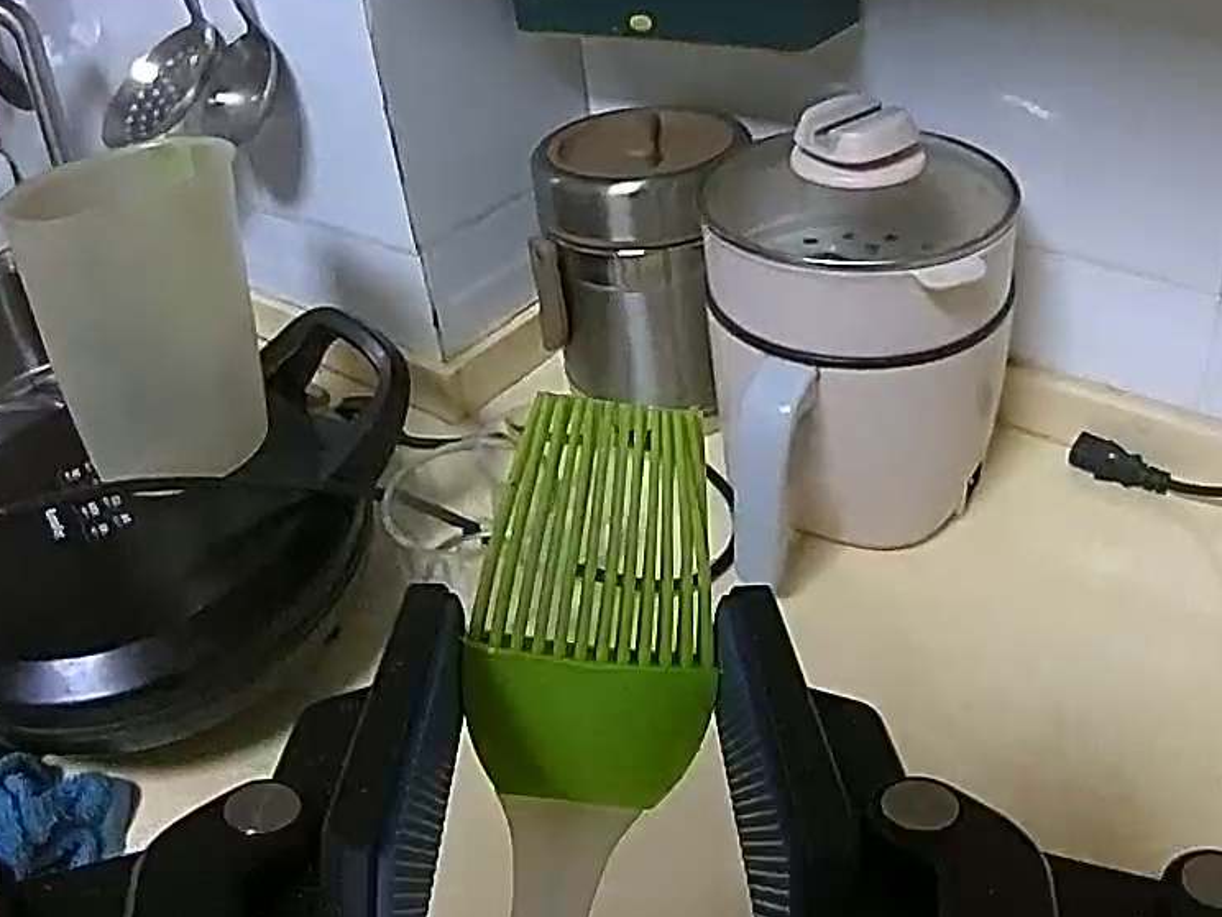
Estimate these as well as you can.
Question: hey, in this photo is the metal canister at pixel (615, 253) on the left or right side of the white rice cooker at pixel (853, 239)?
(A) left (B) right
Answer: A

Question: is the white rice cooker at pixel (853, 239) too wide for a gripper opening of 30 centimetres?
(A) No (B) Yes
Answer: A

